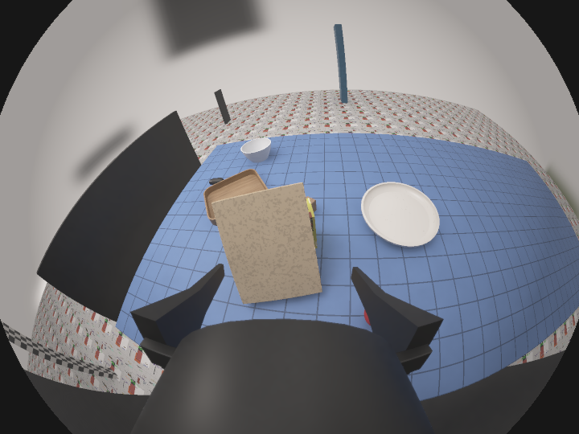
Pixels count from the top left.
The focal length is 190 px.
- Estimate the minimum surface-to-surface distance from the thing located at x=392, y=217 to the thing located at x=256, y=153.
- 11 inches
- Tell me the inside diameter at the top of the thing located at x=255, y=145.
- 3 inches
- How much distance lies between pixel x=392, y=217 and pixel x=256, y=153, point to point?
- 15 inches
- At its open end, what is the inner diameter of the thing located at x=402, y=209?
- 6 inches
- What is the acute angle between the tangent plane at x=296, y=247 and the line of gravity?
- 37°
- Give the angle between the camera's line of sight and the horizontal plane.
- 48°
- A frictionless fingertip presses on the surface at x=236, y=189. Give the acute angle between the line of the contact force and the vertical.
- 0°
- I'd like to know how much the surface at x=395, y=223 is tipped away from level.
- 0°
